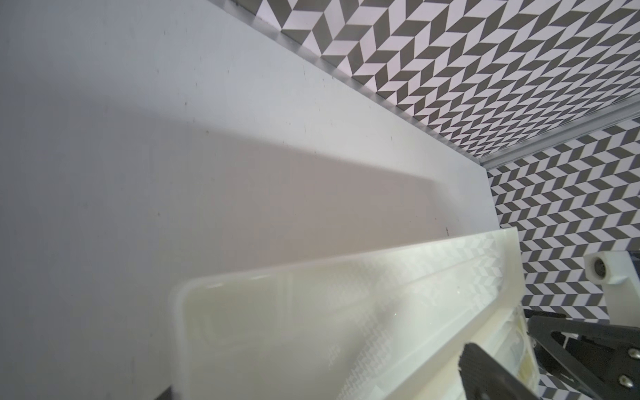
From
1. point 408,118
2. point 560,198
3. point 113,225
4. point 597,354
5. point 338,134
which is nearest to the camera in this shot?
point 113,225

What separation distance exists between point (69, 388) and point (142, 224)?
0.226 feet

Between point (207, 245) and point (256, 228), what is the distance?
0.038 metres

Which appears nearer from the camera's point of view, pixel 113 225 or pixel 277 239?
pixel 113 225

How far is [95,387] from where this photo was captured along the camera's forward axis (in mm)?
99

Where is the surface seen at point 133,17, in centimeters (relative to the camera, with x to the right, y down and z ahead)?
(-12.6, -11.5, 16.4)

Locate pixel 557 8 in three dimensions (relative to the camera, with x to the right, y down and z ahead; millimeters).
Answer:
(291, -221, 291)

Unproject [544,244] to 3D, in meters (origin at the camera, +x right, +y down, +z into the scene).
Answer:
(0.590, 0.108, 0.601)

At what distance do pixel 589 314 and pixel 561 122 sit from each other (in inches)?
17.20

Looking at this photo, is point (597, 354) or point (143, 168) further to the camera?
point (597, 354)

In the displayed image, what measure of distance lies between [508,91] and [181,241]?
1.830ft

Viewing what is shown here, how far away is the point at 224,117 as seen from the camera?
7.47 inches

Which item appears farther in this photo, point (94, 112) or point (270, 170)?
point (270, 170)

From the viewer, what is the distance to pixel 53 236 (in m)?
0.105

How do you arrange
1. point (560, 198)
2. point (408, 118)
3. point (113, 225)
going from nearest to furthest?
point (113, 225), point (408, 118), point (560, 198)

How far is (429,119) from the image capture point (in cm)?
47.2

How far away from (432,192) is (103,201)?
461mm

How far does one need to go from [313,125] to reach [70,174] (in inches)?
7.86

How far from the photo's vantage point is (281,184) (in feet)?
0.680

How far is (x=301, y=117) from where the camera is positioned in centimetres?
25.6

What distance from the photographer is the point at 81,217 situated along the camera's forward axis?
0.113 metres

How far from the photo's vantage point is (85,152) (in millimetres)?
123

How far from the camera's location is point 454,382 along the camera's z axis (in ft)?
0.567
